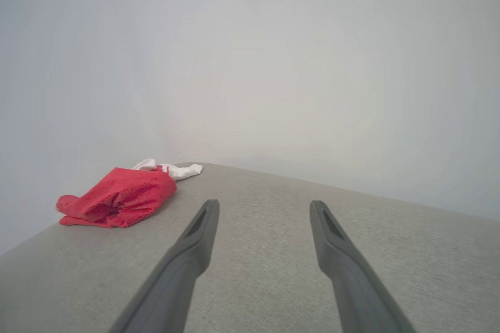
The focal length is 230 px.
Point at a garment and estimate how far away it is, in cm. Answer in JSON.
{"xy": [130, 193], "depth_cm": 34.5}
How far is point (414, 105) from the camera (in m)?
0.38
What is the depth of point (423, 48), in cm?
34.3
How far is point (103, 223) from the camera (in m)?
0.36
